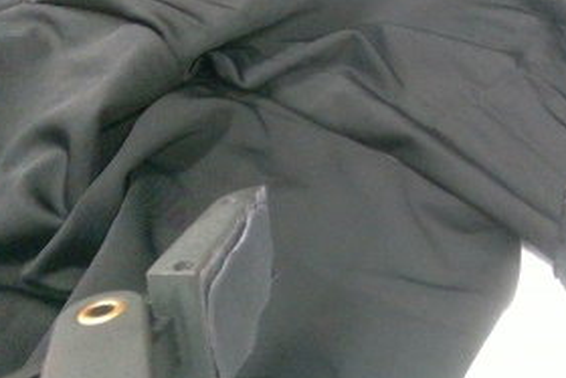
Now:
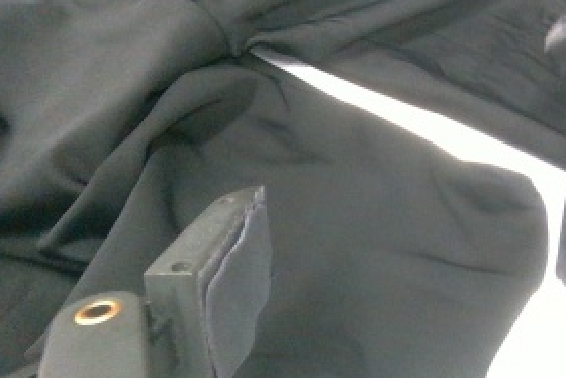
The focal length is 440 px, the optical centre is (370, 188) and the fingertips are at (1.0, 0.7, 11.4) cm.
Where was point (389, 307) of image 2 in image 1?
[368, 325]
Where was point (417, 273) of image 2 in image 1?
[395, 292]
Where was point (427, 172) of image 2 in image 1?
[401, 195]
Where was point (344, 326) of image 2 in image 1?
[324, 345]
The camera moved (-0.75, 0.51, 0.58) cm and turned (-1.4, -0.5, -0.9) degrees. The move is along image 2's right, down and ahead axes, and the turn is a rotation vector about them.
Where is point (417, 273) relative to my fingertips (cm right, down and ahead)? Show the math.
Same point in image 1: (395, 292)
Lens distortion: small
Without the rotation = (395, 292) rotated by (1.4, 0.5, 0.9) degrees = (397, 281)
Shift in x = 397 - 417 = -20 px
Pixels from centre = 397 - 370 = 27 px
Depth = (focal length * move right - pixels from centre * move ahead) / shift = (440 * (-0.75) - 27 * 0.58) / (-20) = (-330 - 15.66) / (-20) = -345.66 / (-20) = 17.3 cm
Right of the camera = (x - centre x) * depth / focal length = (417 - 370) * 17.3 / 440 = 1.8 cm
Down from the camera = (y - centre y) * depth / focal length = (273 - 188) * 17.3 / 440 = 3.3 cm
Offset = (right, down, depth) - fingertips = (1.8, 3.3, 17.3) - (1.0, 0.7, 11.4) = (0.8, 2.6, 5.9) cm
Between the fingers? no
